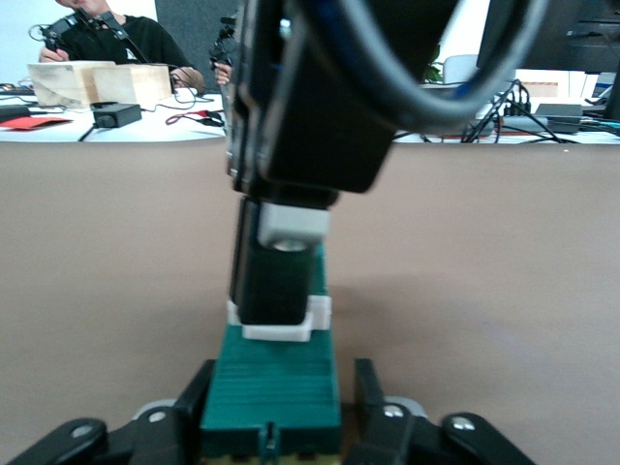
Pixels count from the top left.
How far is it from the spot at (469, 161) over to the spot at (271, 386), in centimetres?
Around 45.1 centimetres

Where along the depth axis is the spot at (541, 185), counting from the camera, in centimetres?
Around 40.4 centimetres

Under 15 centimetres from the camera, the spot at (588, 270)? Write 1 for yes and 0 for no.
0

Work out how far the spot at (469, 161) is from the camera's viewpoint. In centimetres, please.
Around 49.0 centimetres

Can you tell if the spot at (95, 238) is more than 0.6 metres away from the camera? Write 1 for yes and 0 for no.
0

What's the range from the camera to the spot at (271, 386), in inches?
Around 4.8 inches

